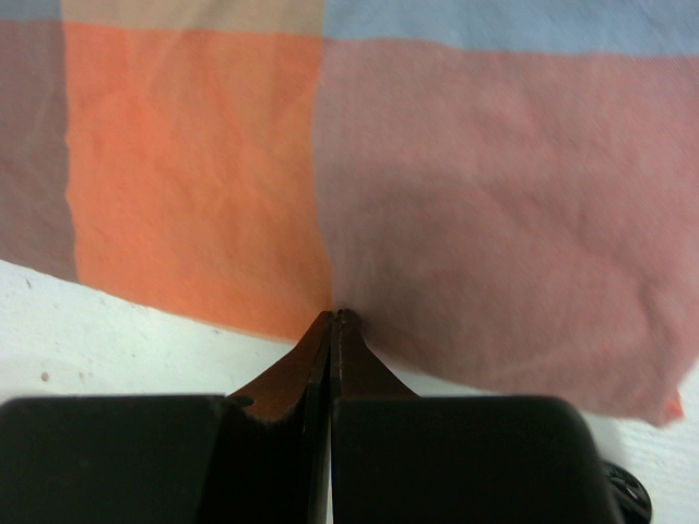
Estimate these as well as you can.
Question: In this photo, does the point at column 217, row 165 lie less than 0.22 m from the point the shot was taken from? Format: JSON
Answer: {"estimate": true}

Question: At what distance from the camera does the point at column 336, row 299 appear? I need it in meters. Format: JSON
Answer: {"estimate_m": 0.144}

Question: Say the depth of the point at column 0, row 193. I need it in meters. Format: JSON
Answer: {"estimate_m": 0.174}

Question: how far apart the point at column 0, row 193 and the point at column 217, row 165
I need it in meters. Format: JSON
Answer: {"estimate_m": 0.103}

